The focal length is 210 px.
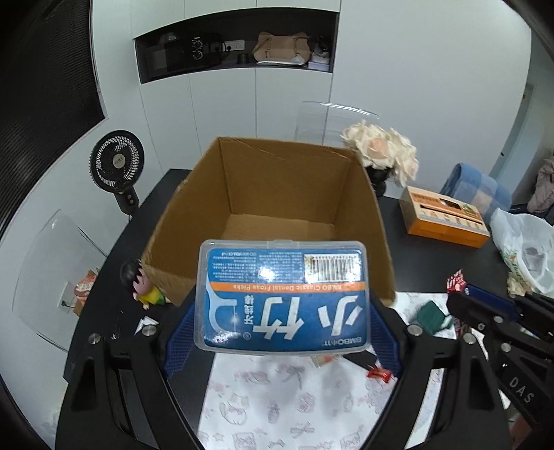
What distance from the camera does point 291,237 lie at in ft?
1.537

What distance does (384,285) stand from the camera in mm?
197

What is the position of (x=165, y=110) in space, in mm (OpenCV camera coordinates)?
(-753, -766, 1070)

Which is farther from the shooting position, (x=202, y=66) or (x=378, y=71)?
(x=202, y=66)

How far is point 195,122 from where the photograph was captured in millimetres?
1141

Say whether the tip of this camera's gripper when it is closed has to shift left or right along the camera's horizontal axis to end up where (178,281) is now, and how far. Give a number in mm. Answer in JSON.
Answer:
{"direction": "left", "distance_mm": 99}

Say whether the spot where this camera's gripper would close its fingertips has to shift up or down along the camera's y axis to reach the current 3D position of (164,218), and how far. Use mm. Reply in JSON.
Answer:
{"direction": "up", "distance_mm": 46}

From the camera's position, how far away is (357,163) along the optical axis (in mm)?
340

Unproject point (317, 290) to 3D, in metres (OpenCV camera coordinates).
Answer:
(0.015, 0.026, 0.086)

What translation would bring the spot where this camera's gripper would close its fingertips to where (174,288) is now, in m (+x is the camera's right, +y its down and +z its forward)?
(-0.108, 0.026, 0.060)

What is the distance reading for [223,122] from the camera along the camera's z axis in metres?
1.133

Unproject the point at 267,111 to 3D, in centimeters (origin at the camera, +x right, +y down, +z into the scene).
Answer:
(-8.2, -65.8, 106.7)

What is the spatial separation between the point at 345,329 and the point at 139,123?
1666 millimetres

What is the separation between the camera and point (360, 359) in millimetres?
303

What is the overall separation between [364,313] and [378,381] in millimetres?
340

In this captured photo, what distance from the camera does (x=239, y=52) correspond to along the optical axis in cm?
109.0

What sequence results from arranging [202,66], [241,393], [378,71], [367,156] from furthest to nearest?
[202,66] > [378,71] > [367,156] > [241,393]

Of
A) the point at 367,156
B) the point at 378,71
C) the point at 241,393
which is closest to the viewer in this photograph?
the point at 241,393

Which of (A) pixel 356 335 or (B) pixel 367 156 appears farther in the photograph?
(B) pixel 367 156

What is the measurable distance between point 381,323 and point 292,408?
0.313 m

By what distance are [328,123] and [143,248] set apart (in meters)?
1.010

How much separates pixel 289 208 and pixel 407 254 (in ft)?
1.036

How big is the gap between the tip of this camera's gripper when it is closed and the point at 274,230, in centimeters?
34.9

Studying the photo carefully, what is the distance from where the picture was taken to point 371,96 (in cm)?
91.4

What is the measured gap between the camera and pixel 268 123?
1117mm

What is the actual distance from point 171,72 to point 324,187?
120.5cm

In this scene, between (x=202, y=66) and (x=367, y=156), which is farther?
(x=202, y=66)
